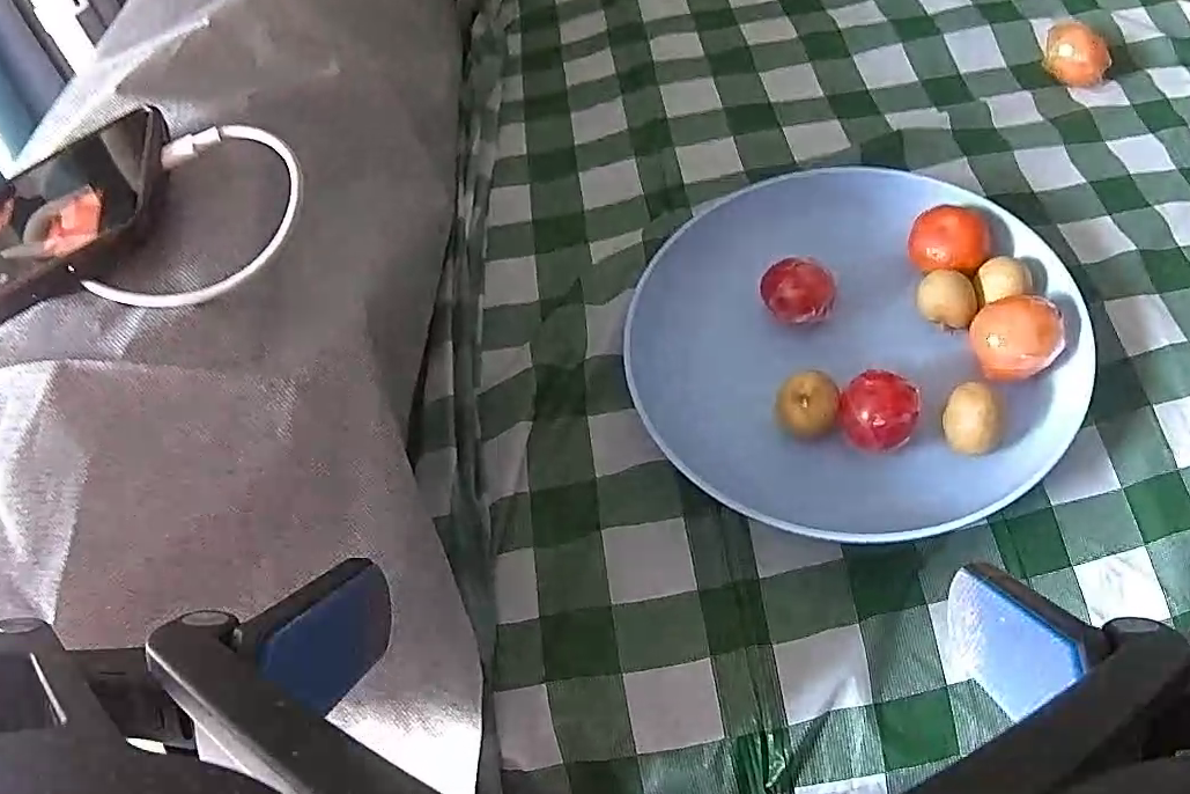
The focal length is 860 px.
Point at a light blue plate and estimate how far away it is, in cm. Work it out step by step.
Pixel: (709, 358)
Edge pixels: (623, 354), (1094, 354)
Size in pixels = 1094 - 623 = 471 px
Real size ~ 19.6 cm
Distance = focal length * real size / size in pixels = 860 * 19.6 / 471 = 35.8 cm
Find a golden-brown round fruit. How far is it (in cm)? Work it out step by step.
Pixel: (973, 416)
Edge pixels: (973, 382), (973, 454)
Size in pixels = 454 - 382 = 72 px
Real size ~ 2.8 cm
Distance = focal length * real size / size in pixels = 860 * 2.8 / 72 = 33.4 cm
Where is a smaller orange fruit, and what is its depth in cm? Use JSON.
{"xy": [1076, 54], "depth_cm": 44.5}
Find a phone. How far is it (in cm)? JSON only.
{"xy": [47, 227], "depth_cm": 24.0}
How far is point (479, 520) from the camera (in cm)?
33.6
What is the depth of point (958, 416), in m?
0.319
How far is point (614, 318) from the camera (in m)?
0.388
